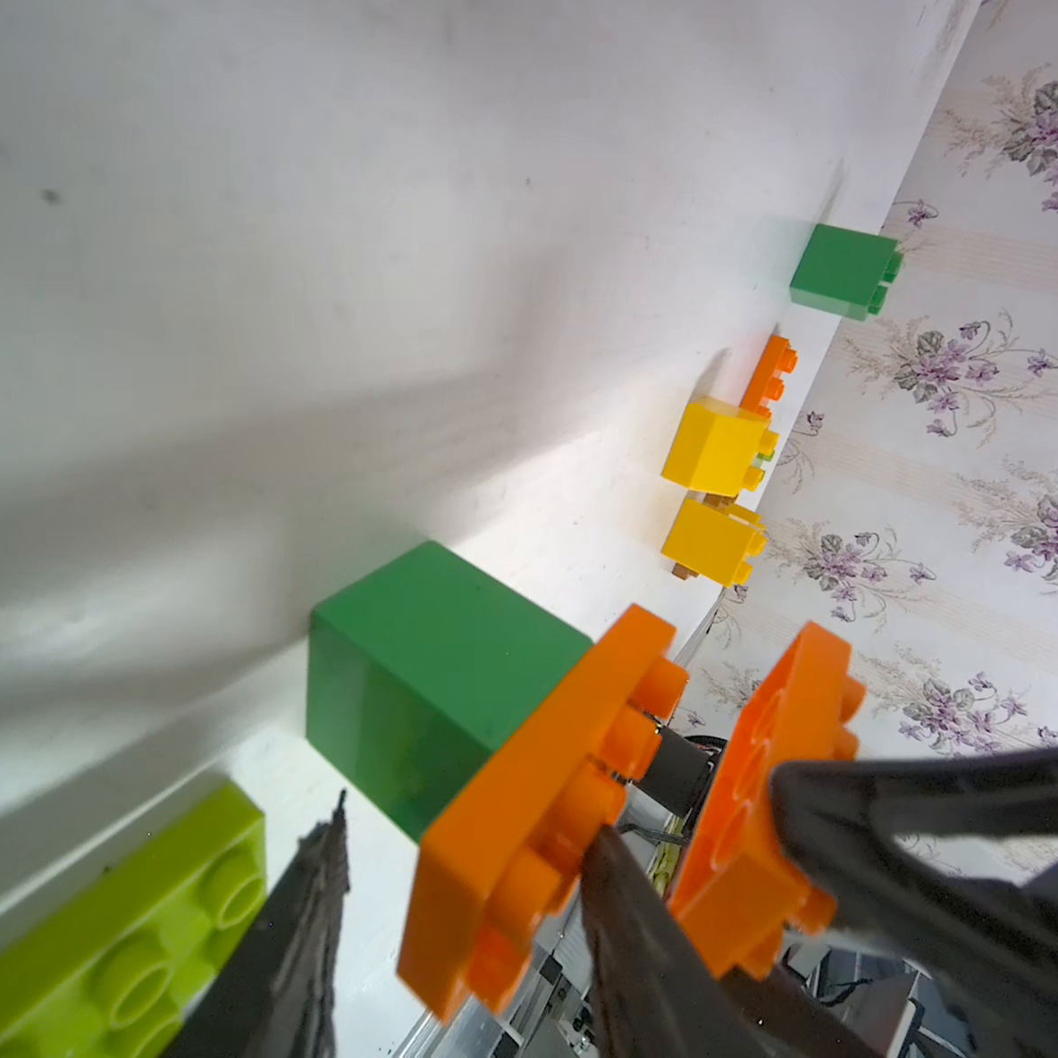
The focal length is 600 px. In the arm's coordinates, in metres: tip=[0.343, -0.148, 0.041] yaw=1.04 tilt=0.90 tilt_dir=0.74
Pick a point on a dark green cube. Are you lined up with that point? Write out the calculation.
Dark green cube: at (432, 671)
Going straight down, the gripper lands at: (396, 791)
Error right in the picture ≈ 0.012 m
Error up in the picture ≈ 0.020 m
Picture right, in the arm's axes = (cos(yaw), sin(yaw)) = (cos(1.04), sin(1.04)) = (0.506, 0.862)
Picture up, in the arm's axes = (-sin(yaw), cos(yaw)) = (-0.862, 0.506)
Move = error right · picture right + error up · picture up = 0.012 · (0.506, 0.862) + 0.020 · (-0.862, 0.506) = (-0.011, 0.020) m
Target = tip + move = (0.343, -0.148) + (-0.011, 0.020) = (0.332, -0.128) m
Length of the move = √((-0.011)² + 0.020²) = 0.023 m
Lined up (within 0.02 m)? 0.023 ≥ 0.02, so no
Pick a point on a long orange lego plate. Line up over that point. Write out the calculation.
Long orange lego plate: at (508, 823)
Going straight down, the gripper lands at: (396, 791)
Error right in the picture ≈ 0.000 m
Error up in the picture ≈ 0.022 m (as if seen from straight overhead; perspective puts the point's pixel below the landing spot)
Picture right, in the arm's axes = (cos(yaw), sin(yaw)) = (cos(1.04), sin(1.04)) = (0.506, 0.862)
Picture up, in the arm's axes = (-sin(yaw), cos(yaw)) = (-0.862, 0.506)
Move = error right · picture right + error up · picture up = 0.000 · (0.506, 0.862) + 0.022 · (-0.862, 0.506) = (-0.019, 0.011) m
Target = tip + move = (0.343, -0.148) + (-0.019, 0.011) = (0.324, -0.137) m
Length of the move = √((-0.019)² + 0.011²) = 0.022 m
Lined up before the move (within 0.02 m)? 0.022 ≥ 0.02, so no
